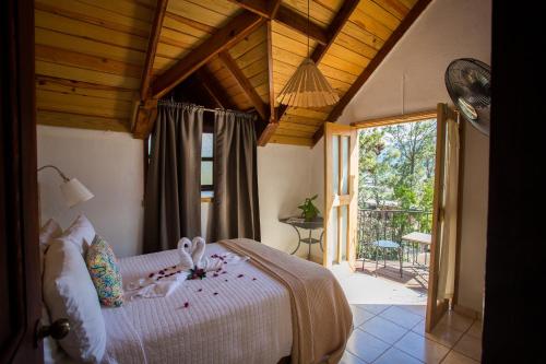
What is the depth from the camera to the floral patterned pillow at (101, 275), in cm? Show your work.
Opposite edges: (94, 236), (120, 306)
Actual size across the line of sight ≈ 40.9 cm
Apparent size = sqrt((120 - 94)^2 + (306 - 236)^2) = 75 px
Focal length ≈ 290 px
Depth = focal length * actual size / apparent size = 290 * 40.9 / 75 = 158.1 cm
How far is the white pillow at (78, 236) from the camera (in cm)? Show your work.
Opposite edges: (86, 216), (67, 239)
Actual size across the line of sight ≈ 18.7 cm
Apparent size = sqrt((86 - 67)^2 + (239 - 216)^2) = 30 px
Depth = focal length * actual size / apparent size = 290 * 18.7 / 30 = 180.8 cm
